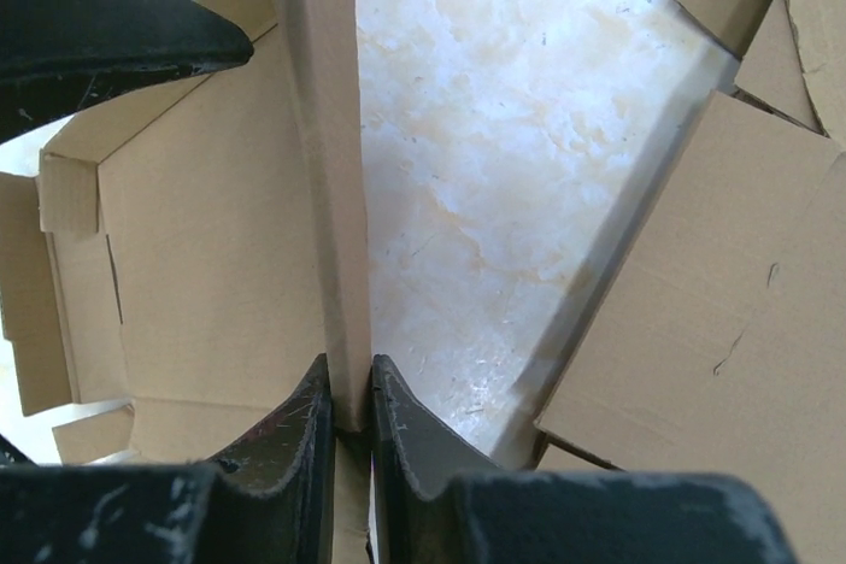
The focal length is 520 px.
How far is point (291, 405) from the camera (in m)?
0.102
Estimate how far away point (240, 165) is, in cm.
19.2
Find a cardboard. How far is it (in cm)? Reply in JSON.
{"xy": [770, 78], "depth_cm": 23.5}
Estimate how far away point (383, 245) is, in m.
0.279
